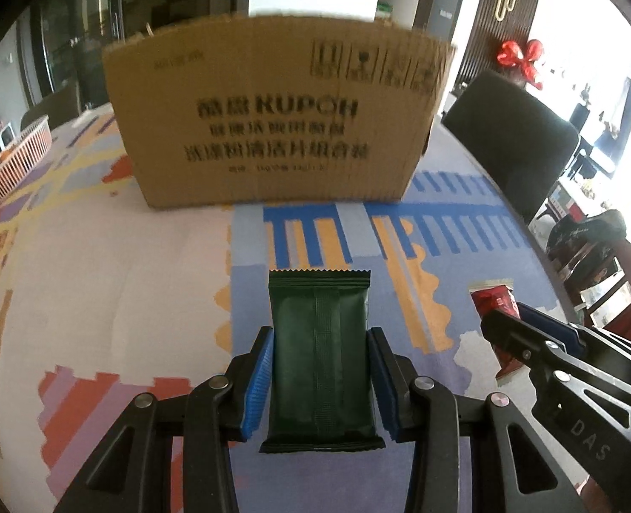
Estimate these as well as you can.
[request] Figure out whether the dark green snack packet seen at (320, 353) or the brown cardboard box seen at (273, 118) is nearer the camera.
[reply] The dark green snack packet
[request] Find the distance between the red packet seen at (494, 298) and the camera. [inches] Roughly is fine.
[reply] 5 in
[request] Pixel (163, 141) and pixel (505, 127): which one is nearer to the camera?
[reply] Pixel (163, 141)
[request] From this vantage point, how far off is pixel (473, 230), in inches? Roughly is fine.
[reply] 9 in
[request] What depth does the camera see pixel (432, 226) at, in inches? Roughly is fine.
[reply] 9 in
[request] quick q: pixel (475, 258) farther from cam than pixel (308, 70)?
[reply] Yep
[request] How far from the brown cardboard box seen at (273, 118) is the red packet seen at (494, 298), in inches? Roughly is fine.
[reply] 7 in
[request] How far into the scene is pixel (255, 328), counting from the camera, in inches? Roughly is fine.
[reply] 6 in
